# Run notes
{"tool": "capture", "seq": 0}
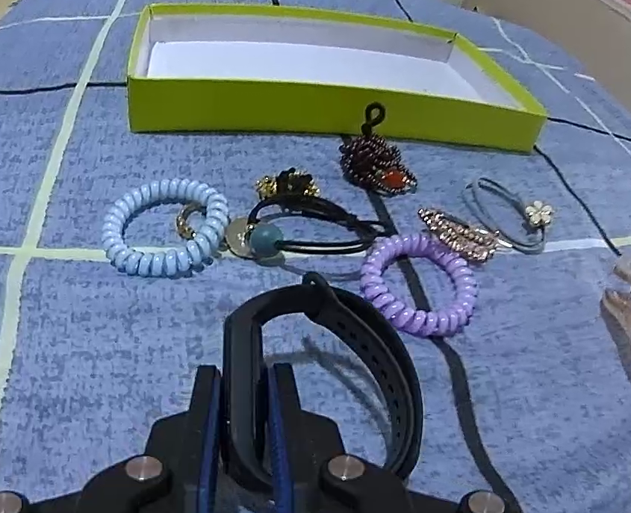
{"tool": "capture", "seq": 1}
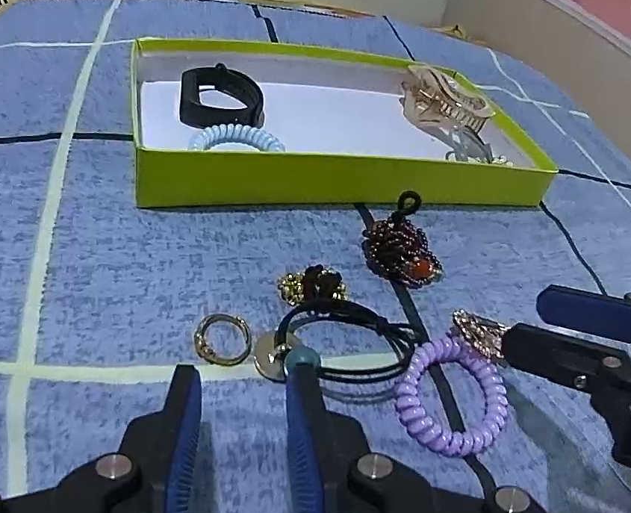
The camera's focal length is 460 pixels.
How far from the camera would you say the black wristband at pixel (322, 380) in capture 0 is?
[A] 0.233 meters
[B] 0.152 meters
B
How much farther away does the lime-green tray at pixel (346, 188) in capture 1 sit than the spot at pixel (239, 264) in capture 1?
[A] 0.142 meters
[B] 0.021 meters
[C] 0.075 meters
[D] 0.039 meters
D
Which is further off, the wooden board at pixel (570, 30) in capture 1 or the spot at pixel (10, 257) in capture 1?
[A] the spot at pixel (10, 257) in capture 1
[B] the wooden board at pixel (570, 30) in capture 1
B
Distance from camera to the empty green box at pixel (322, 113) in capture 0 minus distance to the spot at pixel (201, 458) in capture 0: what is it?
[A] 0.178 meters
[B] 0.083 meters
A
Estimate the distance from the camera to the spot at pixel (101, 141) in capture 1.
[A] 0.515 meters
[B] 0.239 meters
B
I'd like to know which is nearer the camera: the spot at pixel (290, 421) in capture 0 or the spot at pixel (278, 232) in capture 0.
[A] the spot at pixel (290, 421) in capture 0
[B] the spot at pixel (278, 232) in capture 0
A
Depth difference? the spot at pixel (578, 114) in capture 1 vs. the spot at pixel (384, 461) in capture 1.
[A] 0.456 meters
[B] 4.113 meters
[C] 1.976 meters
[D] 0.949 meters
A
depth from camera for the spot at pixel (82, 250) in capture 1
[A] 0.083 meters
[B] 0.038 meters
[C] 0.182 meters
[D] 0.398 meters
C
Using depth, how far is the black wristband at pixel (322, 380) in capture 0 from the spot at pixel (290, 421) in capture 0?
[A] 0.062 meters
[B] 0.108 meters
A
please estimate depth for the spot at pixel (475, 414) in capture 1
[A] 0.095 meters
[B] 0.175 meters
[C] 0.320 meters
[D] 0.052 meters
B
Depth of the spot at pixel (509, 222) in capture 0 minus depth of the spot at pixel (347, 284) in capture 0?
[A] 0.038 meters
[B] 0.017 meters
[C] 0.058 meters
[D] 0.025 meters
C
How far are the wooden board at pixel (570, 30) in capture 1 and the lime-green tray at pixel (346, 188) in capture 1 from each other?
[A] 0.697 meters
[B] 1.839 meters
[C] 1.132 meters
C
